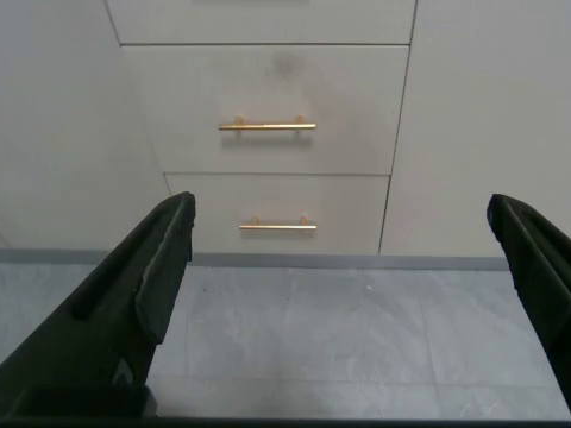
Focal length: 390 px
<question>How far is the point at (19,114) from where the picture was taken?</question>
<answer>70.2 cm.</answer>
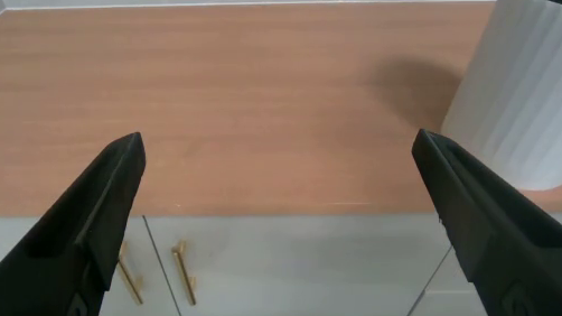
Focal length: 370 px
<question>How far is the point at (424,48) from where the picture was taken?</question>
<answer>71.7 cm.</answer>
